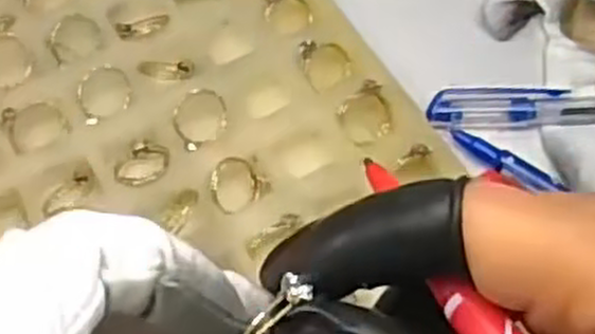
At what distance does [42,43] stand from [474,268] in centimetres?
18.9

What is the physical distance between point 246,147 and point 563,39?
0.133 metres

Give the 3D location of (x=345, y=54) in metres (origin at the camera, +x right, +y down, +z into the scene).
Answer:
(0.017, -0.040, 0.295)

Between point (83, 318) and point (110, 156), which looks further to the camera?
point (110, 156)

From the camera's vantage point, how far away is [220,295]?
16.4cm

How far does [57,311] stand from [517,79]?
21.3cm

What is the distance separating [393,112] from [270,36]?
0.171ft

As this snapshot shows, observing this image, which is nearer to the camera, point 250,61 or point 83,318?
point 83,318

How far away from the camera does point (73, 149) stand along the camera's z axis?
0.269m

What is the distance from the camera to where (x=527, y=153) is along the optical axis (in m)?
0.304

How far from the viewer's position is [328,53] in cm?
29.6

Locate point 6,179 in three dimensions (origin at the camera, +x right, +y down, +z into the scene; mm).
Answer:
(-93, 4, 259)

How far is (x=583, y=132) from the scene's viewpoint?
0.298 m

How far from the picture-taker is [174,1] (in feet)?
0.976

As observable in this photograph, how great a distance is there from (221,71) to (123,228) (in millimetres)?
136

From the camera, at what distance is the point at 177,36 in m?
0.291

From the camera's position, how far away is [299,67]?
0.950 ft

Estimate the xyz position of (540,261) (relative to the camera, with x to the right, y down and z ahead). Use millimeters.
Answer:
(42, 16, 150)

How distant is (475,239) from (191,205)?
5.06 inches

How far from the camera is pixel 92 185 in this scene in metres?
0.263

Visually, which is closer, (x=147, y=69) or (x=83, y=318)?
(x=83, y=318)
